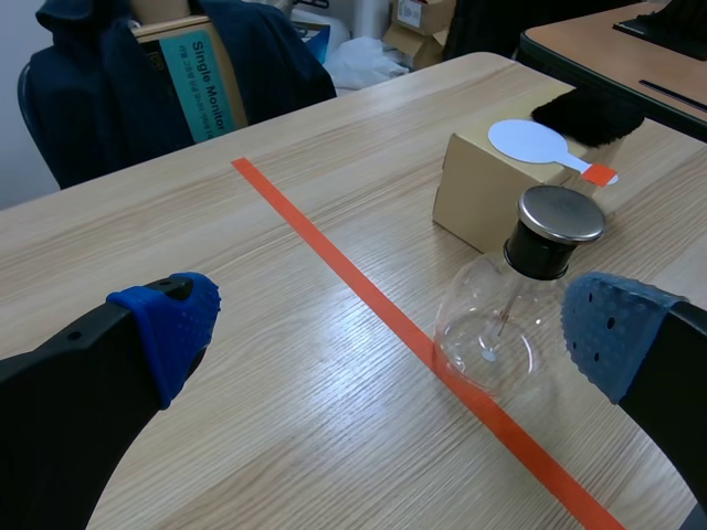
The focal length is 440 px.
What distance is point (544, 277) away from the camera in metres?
0.26

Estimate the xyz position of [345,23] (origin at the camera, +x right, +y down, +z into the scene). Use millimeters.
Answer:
(-60, -1253, 2154)

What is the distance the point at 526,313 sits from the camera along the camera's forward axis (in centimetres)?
28.6

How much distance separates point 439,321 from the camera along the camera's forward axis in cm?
34.7

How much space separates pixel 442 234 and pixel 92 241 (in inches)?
14.08

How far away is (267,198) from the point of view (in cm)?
48.3

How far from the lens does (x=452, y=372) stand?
1.125 ft

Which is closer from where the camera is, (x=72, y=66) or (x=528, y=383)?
(x=528, y=383)

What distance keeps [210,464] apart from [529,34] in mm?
846

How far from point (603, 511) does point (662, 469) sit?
0.190ft

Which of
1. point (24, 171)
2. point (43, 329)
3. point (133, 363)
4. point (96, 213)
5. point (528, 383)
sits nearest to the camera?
point (133, 363)

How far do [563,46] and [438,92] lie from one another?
0.28 m

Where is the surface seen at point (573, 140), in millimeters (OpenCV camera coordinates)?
(194, -119, 386)

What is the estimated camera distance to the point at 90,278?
40.6 cm

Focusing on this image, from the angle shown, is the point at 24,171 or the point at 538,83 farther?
the point at 24,171

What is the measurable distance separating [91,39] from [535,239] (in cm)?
57.2

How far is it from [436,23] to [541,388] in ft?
6.53

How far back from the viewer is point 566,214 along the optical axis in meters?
0.24

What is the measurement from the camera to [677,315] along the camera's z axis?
75mm

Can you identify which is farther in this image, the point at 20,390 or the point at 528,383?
the point at 528,383

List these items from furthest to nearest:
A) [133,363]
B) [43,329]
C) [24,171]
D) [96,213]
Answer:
[24,171], [96,213], [43,329], [133,363]

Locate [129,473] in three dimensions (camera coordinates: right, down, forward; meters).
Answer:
(-0.154, 0.135, 0.292)

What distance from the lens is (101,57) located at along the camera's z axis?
1.696 feet
